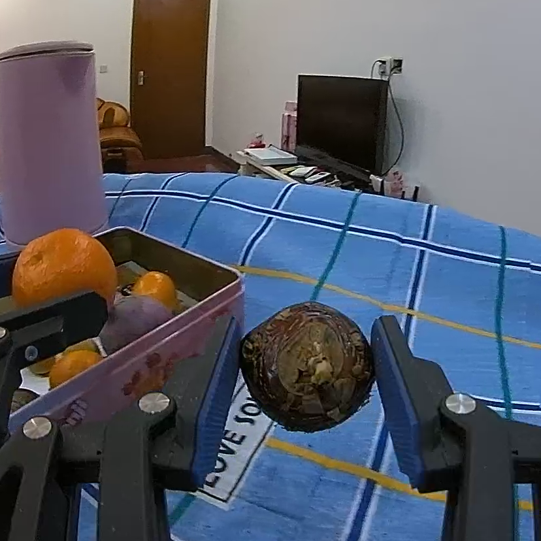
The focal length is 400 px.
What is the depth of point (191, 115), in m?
4.288
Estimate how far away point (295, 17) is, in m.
2.518
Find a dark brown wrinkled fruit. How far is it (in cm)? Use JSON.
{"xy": [307, 374], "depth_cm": 10.3}
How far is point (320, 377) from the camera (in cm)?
10.3
